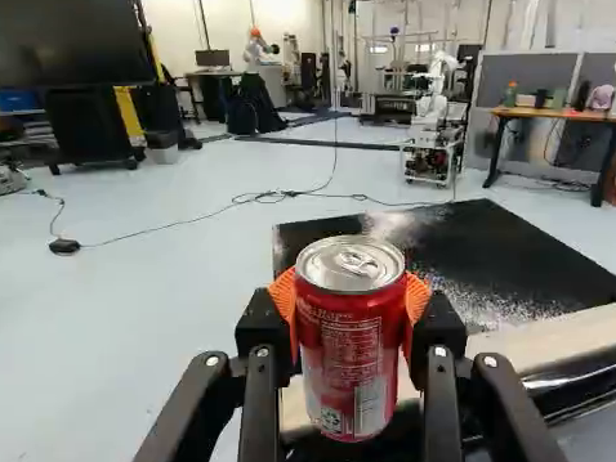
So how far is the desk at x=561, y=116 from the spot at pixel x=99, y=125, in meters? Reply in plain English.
The estimated distance from the spot at pixel x=99, y=125 to the desk at x=561, y=116 is 4.62 m.
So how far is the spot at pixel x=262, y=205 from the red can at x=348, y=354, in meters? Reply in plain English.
The estimated distance from the red can at x=348, y=354 to the spot at pixel x=262, y=205 is 2.64 m.
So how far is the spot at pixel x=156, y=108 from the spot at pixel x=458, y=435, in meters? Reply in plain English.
The estimated distance from the spot at pixel x=458, y=435 to the spot at pixel x=156, y=108 is 4.78 m.
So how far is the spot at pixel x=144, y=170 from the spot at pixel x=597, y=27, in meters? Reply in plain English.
The estimated distance from the spot at pixel x=597, y=27 to the spot at pixel x=144, y=170 is 8.75 m.
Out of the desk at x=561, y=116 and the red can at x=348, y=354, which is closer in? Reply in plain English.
The nearer to the camera, of the desk at x=561, y=116 and the red can at x=348, y=354, is the red can.
